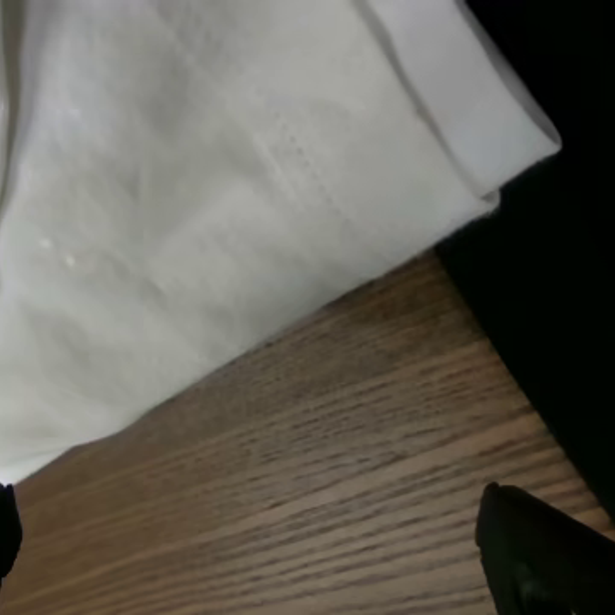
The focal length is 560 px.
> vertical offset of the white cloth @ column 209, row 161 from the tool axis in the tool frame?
50mm up.
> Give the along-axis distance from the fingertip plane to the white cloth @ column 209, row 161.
About 51mm.
